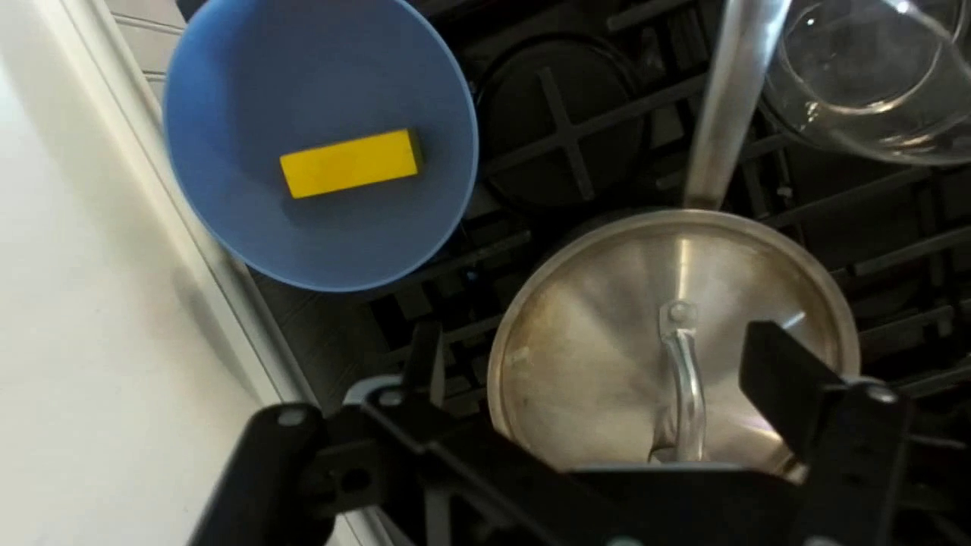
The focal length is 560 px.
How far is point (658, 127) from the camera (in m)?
0.355
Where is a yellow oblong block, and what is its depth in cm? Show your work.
Pixel: (350, 163)
Endpoints: (284, 178), (414, 151)
Apparent size = √((414 − 284)² + (178 − 151)²) = 133 px
Real size ≈ 8.3 cm
Depth = focal length × real size / apparent size = 560 × 8.3 / 133 = 34.9 cm
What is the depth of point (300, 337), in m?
0.515
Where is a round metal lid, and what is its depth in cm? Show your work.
Pixel: (622, 337)
Endpoints: (496, 335), (859, 346)
Apparent size = √((859 − 496)² + (346 − 335)²) = 363 px
Real size ≈ 18.4 cm
Depth = focal length × real size / apparent size = 560 × 18.4 / 363 = 28.4 cm
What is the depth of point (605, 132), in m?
0.357
